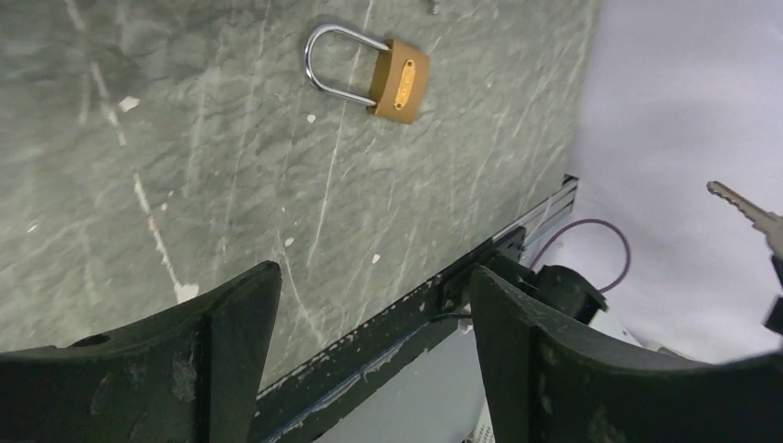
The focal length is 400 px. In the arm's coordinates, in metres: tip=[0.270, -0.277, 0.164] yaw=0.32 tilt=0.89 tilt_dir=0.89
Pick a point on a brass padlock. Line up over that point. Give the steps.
Brass padlock: pixel (398, 85)
Spot straight below the gripper: (203, 175)
Gap right in the image ≈ 0.149 m
Gap up in the image ≈ 0.043 m
Image right, in the arm's axes = (cos(yaw), sin(yaw)) = (cos(0.32), sin(0.32)) = (0.949, 0.315)
Image up, in the arm's axes = (-sin(yaw), cos(yaw)) = (-0.315, 0.949)
Move = gap right · image right + gap up · image up = 0.149 · (0.949, 0.315) + 0.043 · (-0.315, 0.949) = (0.128, 0.088) m
New position = tip + move = (0.270, -0.277) + (0.128, 0.088) = (0.398, -0.189) m
Distance to move = √(0.128² + 0.088²) = 0.155 m
Lined up before moving (within 0.02 m)? 0.155 ≥ 0.02, so no
